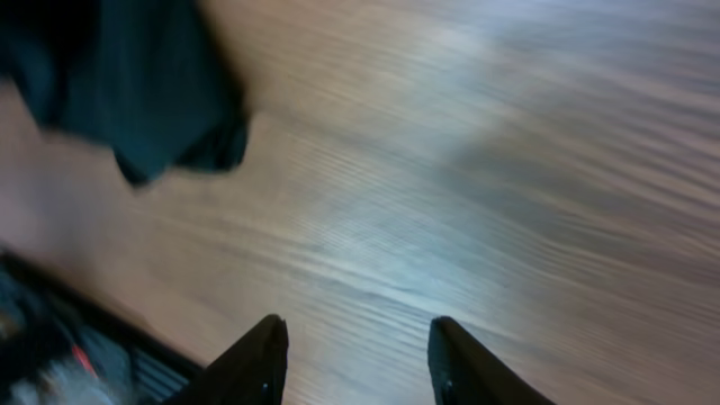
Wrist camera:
The in-plane displacement between the gripper axis and the black garment at (110, 63) amounts to 19.2 cm left and 5.2 cm up.
Measured along the approach axis, the fingertips are short of the black garment at (110, 63) by 22.6 cm.
